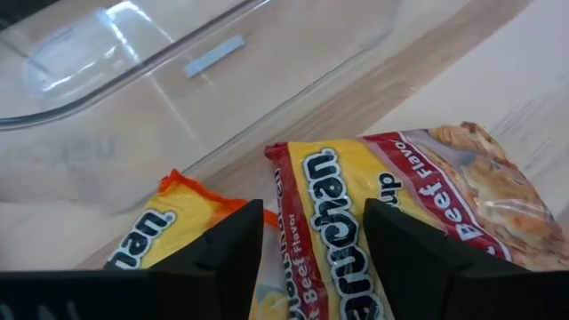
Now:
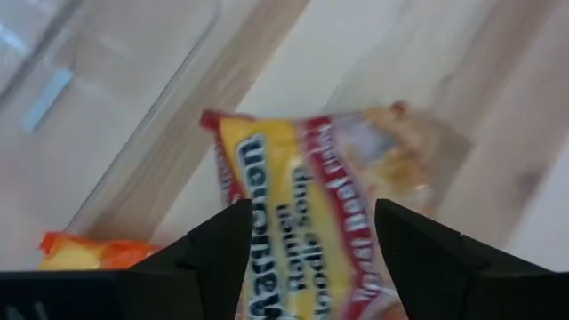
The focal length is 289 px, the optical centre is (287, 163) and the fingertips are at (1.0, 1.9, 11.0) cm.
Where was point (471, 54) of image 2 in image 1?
out of view
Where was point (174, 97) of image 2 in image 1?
[330, 82]
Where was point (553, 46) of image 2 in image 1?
out of view
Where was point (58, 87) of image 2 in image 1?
[228, 48]
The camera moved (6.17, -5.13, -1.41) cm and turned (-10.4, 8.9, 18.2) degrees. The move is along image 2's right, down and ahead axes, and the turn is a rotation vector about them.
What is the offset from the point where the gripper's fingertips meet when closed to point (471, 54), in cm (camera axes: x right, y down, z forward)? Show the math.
In image 1: out of view, so can't triangulate
Depth ≈ 23.0 cm
Right of the camera ≈ 14.9 cm
Down from the camera ≈ -8.8 cm
From the fingertips = (right, down, depth) − fingertips = (14.9, -8.8, 23.0) − (1.0, 1.9, 11.0) = (13.9, -10.7, 12.0) cm
Would the fingertips close on that exact spot? no
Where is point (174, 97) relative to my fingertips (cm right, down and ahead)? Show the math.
In image 1: (330, 82)
Lens distortion: small
With the camera's turn undone = (330, 82) rotated by (10.4, -8.9, -18.2) degrees = (249, 20)
Shift in y = 20 − 97 = -77 px
Pixels from centre = 20 − 163 = -143 px
Depth = (focal length × move down − pixels from centre × move ahead) / shift = (289 × (-5.13) − (-143) × (-1.41)) / (-77) = (-1482.57 − 201.63) / (-77) = -1684.2 / (-77) = 21.9 cm
Right of the camera = (x − centre x) × depth / focal length = (174 − 287) × 21.9 / 289 = -8.6 cm
Down from the camera = (y − centre y) × depth / focal length = (97 − 163) × 21.9 / 289 = -5.0 cm
From the fingertips = (right, down, depth) − fingertips = (-8.6, -5.0, 21.9) − (1.0, 1.9, 11.0) = (-9.6, -6.9, 10.9) cm
Would the fingertips close on that exact spot? no
